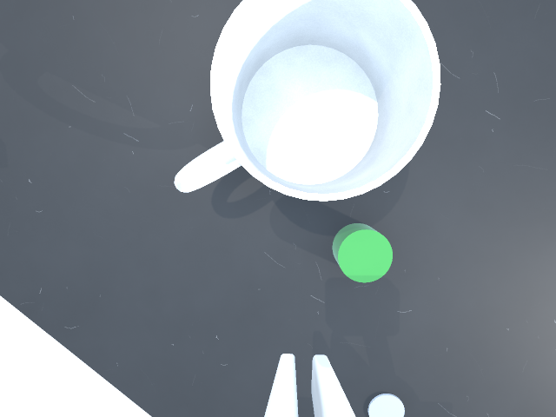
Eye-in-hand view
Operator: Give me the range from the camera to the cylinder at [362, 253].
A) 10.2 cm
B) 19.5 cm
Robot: B
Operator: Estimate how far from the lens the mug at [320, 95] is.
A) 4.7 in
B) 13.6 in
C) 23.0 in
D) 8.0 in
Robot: D
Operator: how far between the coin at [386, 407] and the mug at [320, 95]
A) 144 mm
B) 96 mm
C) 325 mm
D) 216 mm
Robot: D
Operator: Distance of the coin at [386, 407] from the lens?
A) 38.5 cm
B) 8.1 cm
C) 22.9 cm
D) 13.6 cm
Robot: C
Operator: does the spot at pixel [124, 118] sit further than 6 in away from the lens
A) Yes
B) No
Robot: A
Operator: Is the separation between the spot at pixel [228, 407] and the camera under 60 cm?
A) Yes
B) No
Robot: A
